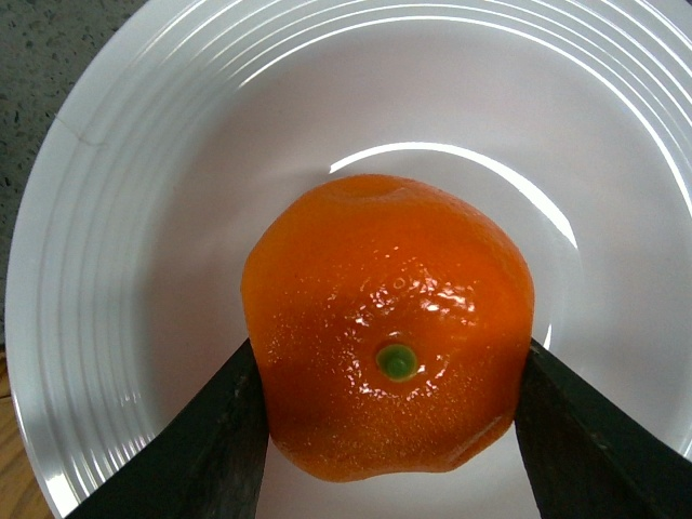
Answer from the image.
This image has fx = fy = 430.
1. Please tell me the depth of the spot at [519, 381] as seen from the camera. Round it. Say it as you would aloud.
Nine centimetres.
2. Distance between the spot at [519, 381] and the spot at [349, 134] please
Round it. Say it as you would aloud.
Eight centimetres.
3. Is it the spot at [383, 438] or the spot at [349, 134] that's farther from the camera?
The spot at [349, 134].
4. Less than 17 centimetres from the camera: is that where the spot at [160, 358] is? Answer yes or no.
Yes.
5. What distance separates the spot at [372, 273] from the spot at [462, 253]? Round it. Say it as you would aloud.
Two centimetres.
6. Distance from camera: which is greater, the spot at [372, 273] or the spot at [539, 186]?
The spot at [539, 186].
